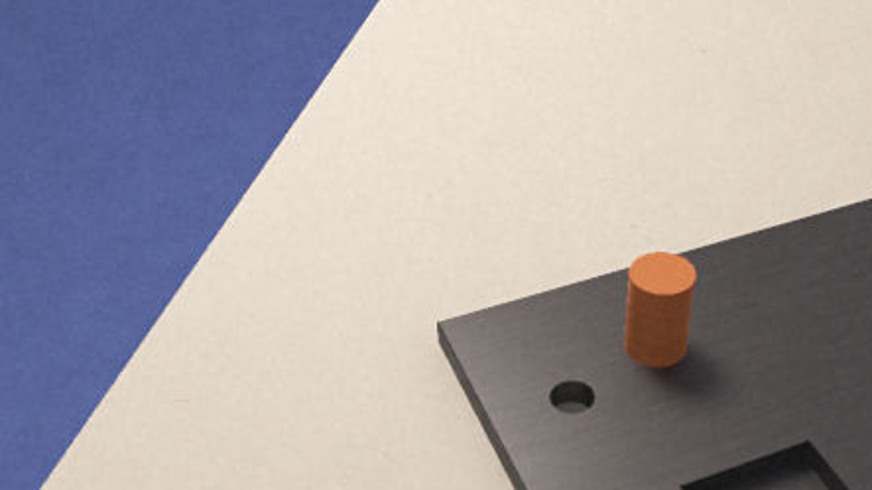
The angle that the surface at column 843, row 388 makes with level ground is 0 deg.
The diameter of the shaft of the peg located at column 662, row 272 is 1.8 centimetres.
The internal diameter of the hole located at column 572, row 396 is 1.2 centimetres.
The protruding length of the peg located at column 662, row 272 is 2.7 centimetres.
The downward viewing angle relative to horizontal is 38 deg.
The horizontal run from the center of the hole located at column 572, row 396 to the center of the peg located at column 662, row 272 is 3.1 centimetres.
